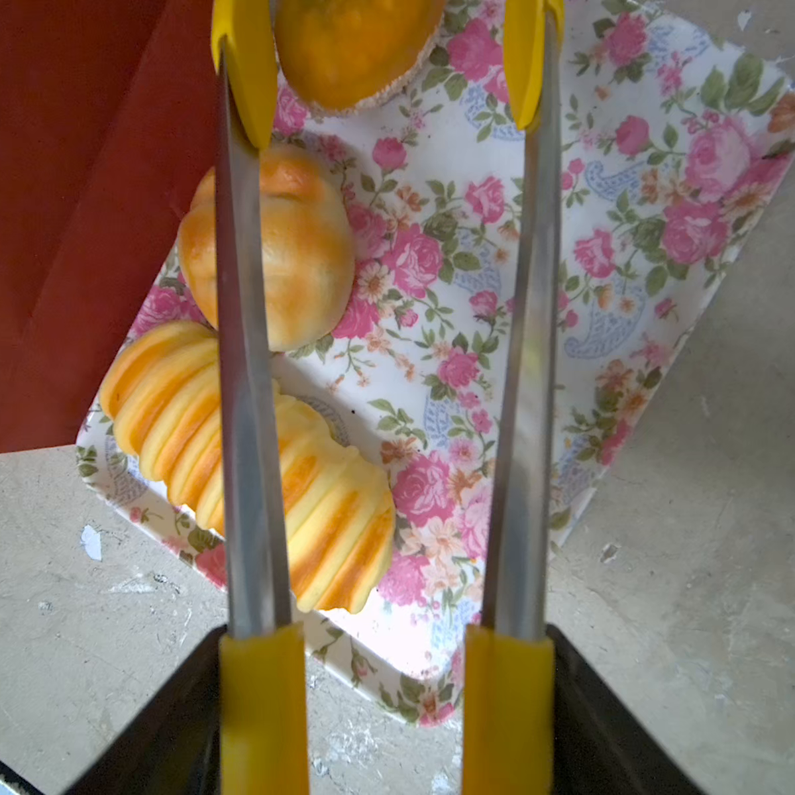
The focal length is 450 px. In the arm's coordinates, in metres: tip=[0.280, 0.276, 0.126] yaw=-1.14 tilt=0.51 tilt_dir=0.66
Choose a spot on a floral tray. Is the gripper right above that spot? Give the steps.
Floral tray: pixel (685, 120)
Where the gripper would land: (413, 522)
Error right in the picture ≈ 0.116 m
Error up in the picture ≈ 0.166 m
Picture right, in the arm's axes = (cos(yaw), sin(yaw)) = (cos(-1.14), sin(-1.14)) = (0.418, -0.909)
Picture up, in the arm's axes = (-sin(yaw), cos(yaw)) = (0.909, 0.418)
Move = error right · picture right + error up · picture up = 0.116 · (0.418, -0.909) + 0.166 · (0.909, 0.418) = (0.199, -0.036) m
Target = tip + move = (0.280, 0.276) + (0.199, -0.036) = (0.479, 0.240) m
Distance to move = √(0.199² + (-0.036)²) = 0.202 m
Lined up (within 0.02 m)? 0.202 ≥ 0.02, so no
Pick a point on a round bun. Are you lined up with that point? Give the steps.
Round bun: pixel (310, 255)
Where the gripper would land: (413, 522)
Error right in the picture ≈ -0.038 m
Error up in the picture ≈ 0.103 m
Picture right, in the arm's axes = (cos(yaw), sin(yaw)) = (cos(-1.14), sin(-1.14)) = (0.418, -0.909)
Picture up, in the arm's axes = (-sin(yaw), cos(yaw)) = (0.909, 0.418)
Move = error right · picture right + error up · picture up = -0.038 · (0.418, -0.909) + 0.103 · (0.909, 0.418) = (0.078, 0.078) m
Target = tip + move = (0.280, 0.276) + (0.078, 0.078) = (0.358, 0.354) m
Distance to move = √(0.078² + 0.078²) = 0.110 m
Lined up (within 0.02 m)? 0.110 ≥ 0.02, so no
